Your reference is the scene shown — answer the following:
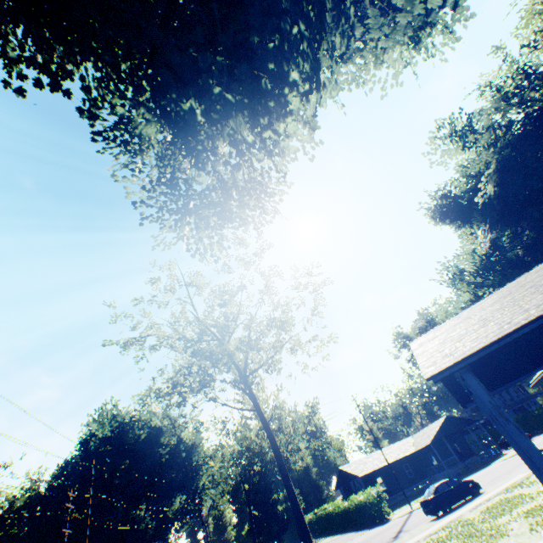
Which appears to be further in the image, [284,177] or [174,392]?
[174,392]

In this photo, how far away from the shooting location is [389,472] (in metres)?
40.4

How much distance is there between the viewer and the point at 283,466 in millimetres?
16766

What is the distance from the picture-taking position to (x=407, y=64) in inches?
766

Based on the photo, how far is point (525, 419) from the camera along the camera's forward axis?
45.2 m

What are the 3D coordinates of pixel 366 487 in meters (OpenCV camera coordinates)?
(13.49, 30.79, 38.72)

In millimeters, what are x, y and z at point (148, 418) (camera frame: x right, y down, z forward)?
(-25647, 30583, 56406)

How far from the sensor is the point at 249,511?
4259cm

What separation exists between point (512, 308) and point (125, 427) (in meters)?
61.1

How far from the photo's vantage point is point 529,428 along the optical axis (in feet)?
146

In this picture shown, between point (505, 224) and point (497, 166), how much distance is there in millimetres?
3877

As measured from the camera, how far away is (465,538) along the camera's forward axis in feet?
43.7

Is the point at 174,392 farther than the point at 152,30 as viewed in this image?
Yes

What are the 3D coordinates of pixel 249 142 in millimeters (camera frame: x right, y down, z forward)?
(-1089, -6512, 13664)

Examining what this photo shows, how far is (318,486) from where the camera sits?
66812 millimetres

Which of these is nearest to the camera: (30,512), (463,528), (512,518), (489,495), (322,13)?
(322,13)

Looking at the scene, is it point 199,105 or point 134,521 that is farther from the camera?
point 134,521

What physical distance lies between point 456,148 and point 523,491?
23214 millimetres

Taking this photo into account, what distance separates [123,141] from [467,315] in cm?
2100

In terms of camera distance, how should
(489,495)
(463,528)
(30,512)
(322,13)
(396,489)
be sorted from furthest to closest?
(30,512), (396,489), (489,495), (463,528), (322,13)

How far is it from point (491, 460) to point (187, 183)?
169 feet

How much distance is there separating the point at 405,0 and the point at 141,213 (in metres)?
14.7

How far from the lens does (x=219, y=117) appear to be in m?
12.9
